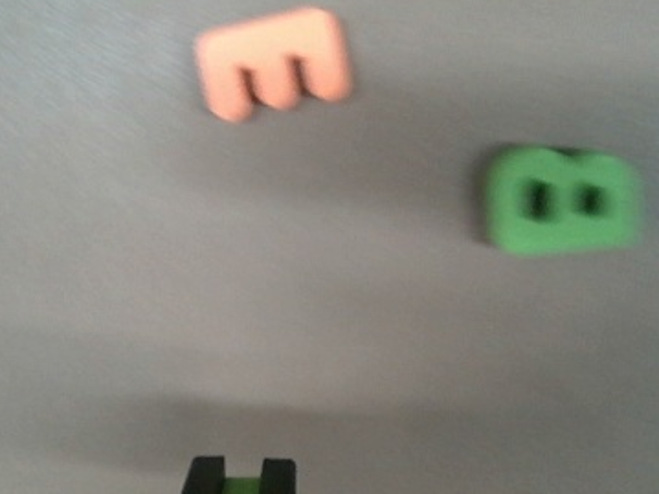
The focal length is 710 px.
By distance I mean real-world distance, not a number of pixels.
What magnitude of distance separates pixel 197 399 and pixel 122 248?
4.3 cm

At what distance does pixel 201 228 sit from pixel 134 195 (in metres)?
0.02

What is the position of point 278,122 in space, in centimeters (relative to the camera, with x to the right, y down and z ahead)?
(-1.2, -2.9, 16.6)

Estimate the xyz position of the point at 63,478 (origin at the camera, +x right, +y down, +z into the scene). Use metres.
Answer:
(-0.071, 0.062, 0.185)

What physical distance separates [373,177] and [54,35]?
0.08 meters

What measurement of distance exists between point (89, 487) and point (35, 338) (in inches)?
1.70

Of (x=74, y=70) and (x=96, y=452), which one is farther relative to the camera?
(x=96, y=452)

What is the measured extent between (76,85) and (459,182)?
9.3 cm

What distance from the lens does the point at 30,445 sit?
0.18 metres

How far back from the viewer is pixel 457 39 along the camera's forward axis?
0.16m

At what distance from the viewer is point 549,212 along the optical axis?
0.542 feet

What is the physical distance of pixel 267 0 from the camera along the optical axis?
0.16m

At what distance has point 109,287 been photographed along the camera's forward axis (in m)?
0.17

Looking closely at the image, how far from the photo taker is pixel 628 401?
182 mm

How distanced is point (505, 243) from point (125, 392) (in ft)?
0.33

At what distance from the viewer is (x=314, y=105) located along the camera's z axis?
0.17m

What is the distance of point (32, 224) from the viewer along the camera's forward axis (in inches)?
6.72

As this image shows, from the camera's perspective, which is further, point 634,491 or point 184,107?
point 634,491

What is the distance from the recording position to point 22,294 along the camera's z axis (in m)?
0.17

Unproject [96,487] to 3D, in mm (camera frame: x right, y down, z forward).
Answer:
(-62, 64, 186)

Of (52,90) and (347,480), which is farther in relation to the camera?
(347,480)
